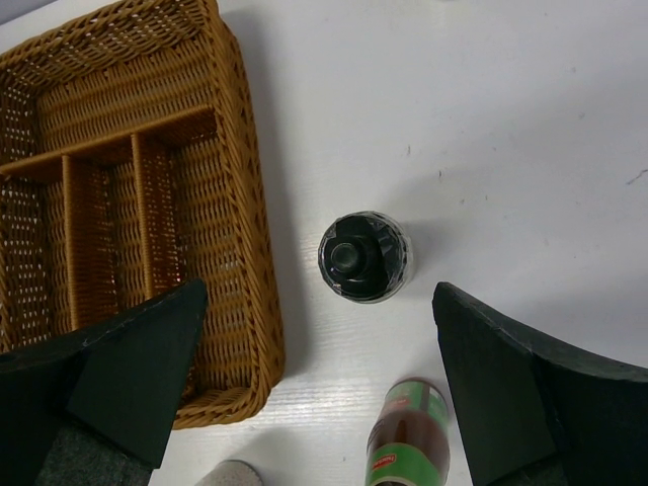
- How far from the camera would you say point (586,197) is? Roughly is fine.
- 0.32 m
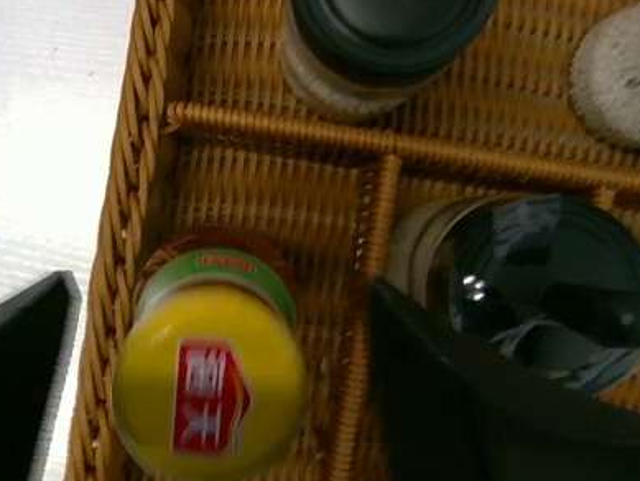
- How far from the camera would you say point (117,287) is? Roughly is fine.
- 0.24 m
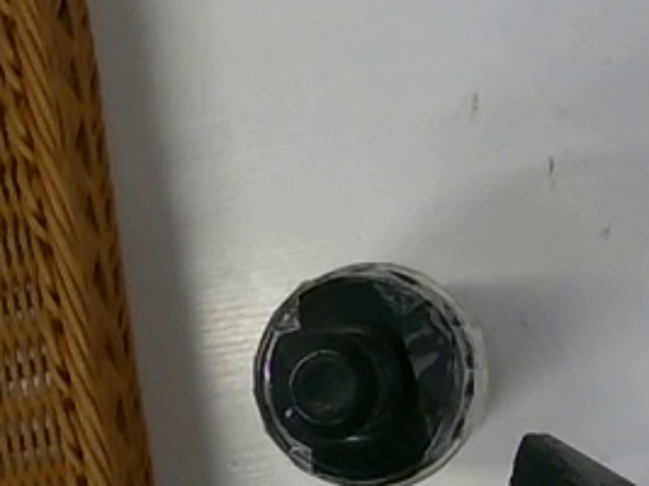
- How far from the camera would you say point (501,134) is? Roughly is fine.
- 0.35 m
